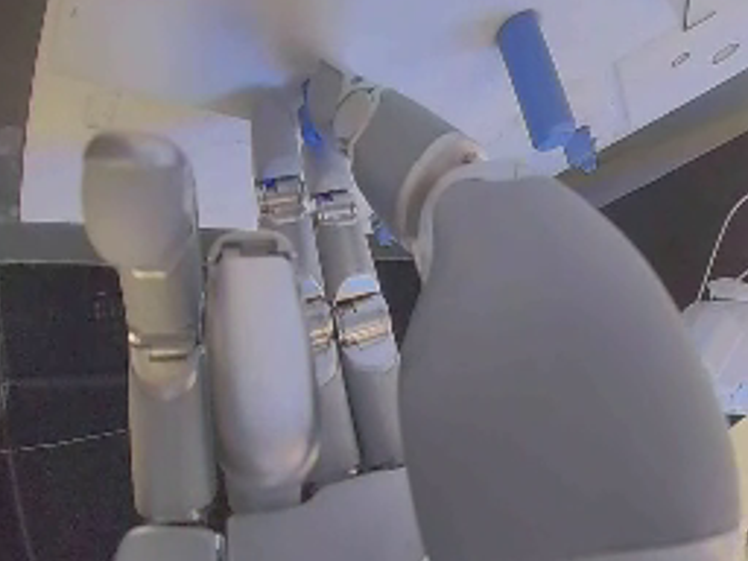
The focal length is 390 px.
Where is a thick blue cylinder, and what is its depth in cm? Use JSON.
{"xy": [533, 74], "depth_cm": 12.7}
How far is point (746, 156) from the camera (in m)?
0.60
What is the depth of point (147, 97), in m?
0.11
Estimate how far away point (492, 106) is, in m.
0.21
